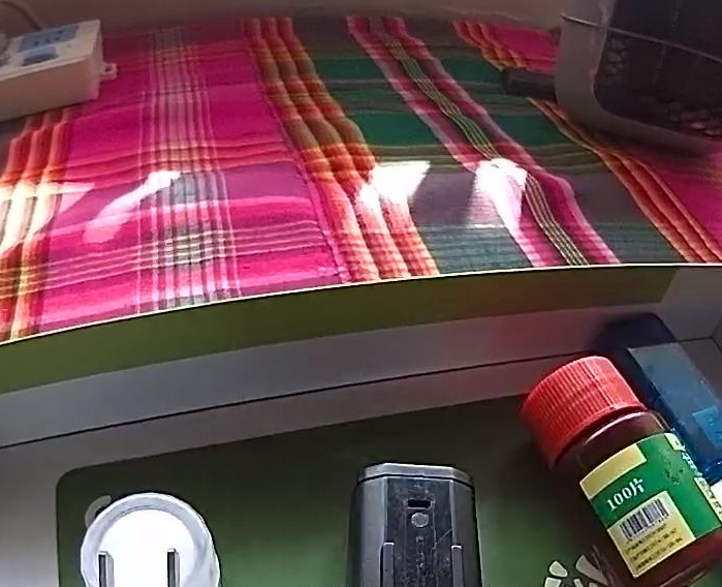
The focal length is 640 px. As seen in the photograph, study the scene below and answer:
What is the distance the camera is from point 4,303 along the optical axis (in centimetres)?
18.8

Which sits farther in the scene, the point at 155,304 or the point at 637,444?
the point at 155,304

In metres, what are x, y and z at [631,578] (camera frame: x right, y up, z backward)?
(0.057, -0.057, -0.114)

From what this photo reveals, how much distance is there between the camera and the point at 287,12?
0.426 meters

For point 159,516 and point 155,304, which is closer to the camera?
point 159,516

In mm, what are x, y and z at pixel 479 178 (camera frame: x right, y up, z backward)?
(48, 49, -260)

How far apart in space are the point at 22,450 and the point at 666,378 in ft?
0.576

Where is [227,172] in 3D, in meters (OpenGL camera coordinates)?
(-0.054, 0.051, -0.254)

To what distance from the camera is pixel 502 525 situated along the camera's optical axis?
0.466ft

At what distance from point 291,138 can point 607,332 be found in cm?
16.5

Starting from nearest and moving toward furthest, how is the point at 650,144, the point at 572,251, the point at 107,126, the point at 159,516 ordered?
the point at 159,516
the point at 572,251
the point at 107,126
the point at 650,144

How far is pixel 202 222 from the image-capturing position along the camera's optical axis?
0.722 feet

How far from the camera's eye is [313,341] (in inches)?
6.03

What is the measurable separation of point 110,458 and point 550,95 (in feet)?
1.011

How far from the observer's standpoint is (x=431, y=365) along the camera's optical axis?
0.549 ft

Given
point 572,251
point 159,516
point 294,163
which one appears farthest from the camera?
point 294,163

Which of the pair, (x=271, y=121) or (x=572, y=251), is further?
(x=271, y=121)

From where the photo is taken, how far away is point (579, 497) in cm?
13.1

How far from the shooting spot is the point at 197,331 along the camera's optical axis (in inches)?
5.62

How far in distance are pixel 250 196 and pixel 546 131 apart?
166 mm

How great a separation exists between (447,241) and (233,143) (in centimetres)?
10.9

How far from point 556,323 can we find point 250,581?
0.347 ft

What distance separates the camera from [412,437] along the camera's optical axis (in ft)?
0.521
